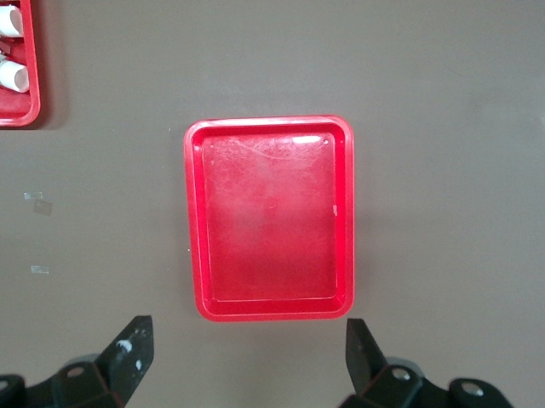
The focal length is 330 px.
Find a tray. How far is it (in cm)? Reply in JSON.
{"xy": [268, 217], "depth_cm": 56.0}
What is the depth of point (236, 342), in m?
0.593
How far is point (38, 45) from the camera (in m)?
0.524
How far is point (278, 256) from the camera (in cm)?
57.0
